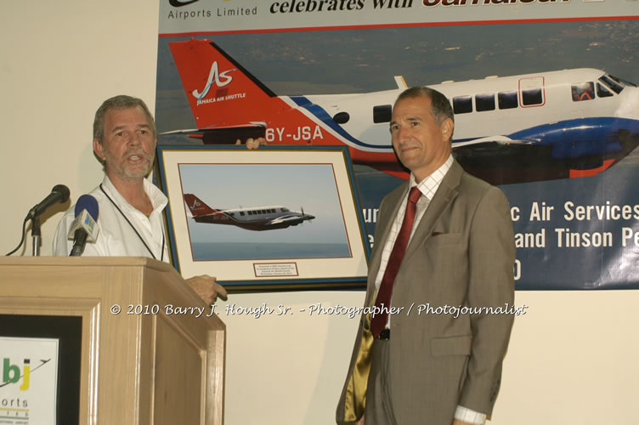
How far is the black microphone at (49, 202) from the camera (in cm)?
243.9
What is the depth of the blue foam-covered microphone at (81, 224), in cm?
202.3
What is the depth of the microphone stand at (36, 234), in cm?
223.0
